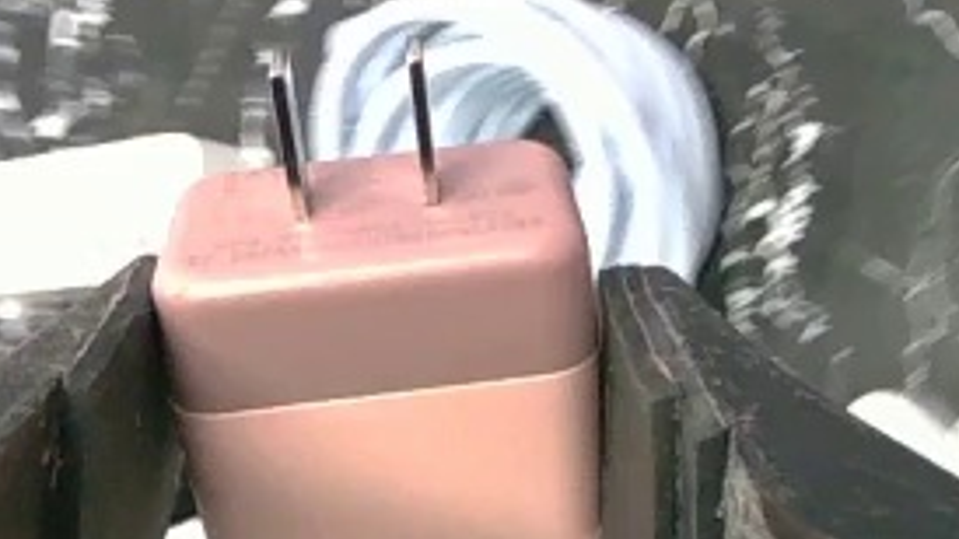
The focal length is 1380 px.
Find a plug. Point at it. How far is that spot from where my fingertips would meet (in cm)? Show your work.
Where the fingertips would meet: at (396, 287), depth ≈ 14.9 cm
Plug: at (372, 320), depth ≈ 12.7 cm
Forward = object depth - fingertip depth = 12.7 - 14.9 = -2.2 cm
Right of the fingertips ≈ -0.1 cm
Down from the fingertips ≈ 0.1 cm
Total distance = √(forward² + right² + down²) = √((-2.2)² + (-0.1)² + 0.1²) = 2.2 cm
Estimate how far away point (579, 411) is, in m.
0.13
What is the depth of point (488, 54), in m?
0.35
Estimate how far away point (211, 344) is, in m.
0.13
